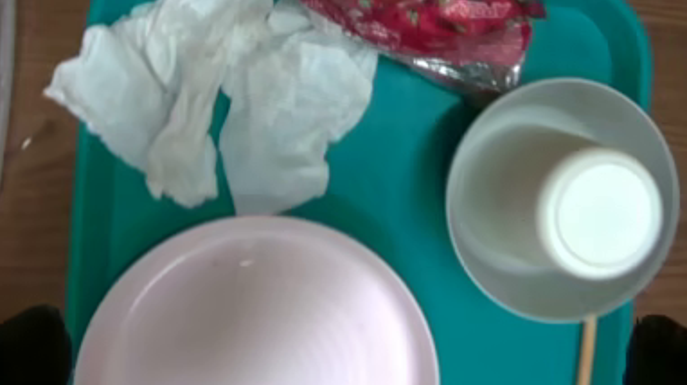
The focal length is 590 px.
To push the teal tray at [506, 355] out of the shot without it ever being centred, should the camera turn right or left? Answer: Left
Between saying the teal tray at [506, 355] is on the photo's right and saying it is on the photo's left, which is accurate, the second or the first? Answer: The first
